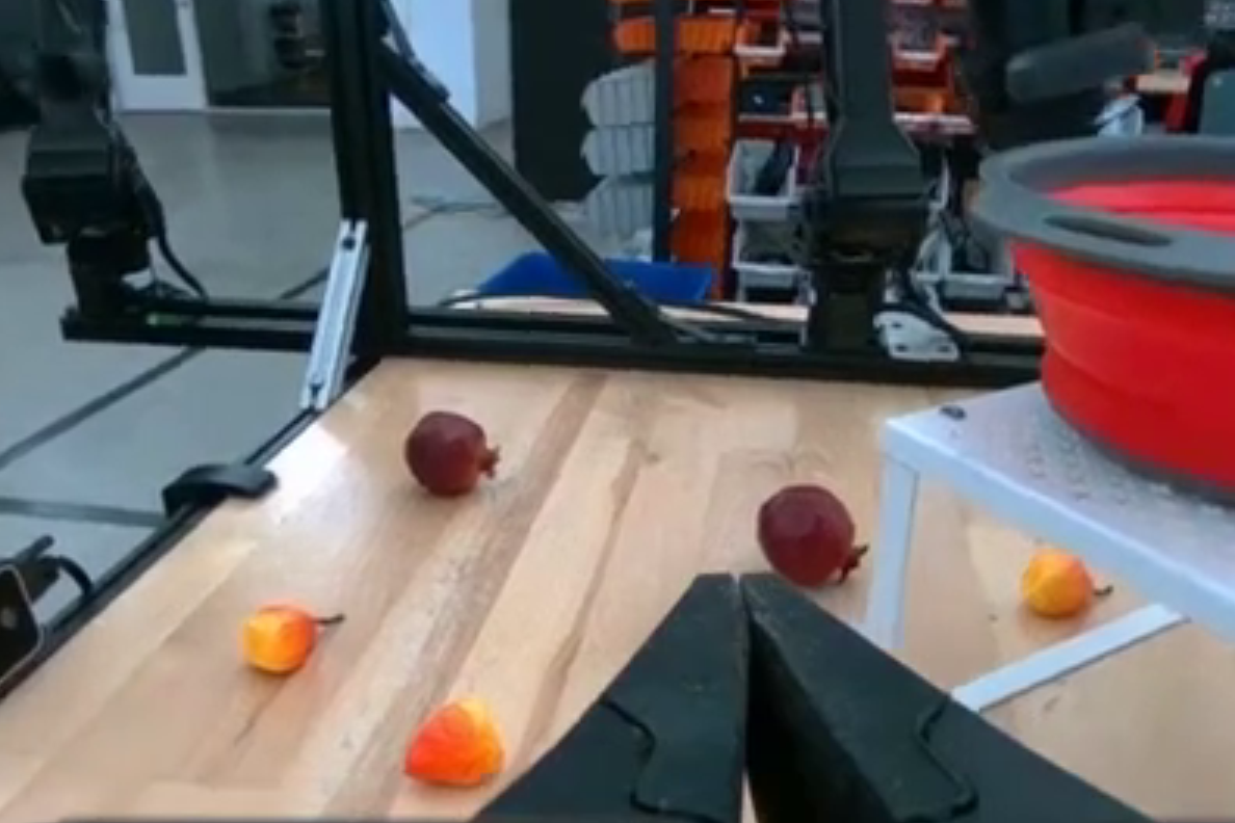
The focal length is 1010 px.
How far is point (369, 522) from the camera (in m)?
0.561
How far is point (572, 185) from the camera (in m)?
4.752
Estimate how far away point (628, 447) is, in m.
0.653
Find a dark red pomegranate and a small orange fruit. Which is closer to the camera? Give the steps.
Dark red pomegranate: pixel (453, 456), depth ≈ 57.8 cm
Small orange fruit: pixel (279, 628), depth ≈ 43.3 cm
Depths: 43.3 < 57.8
Closer: small orange fruit
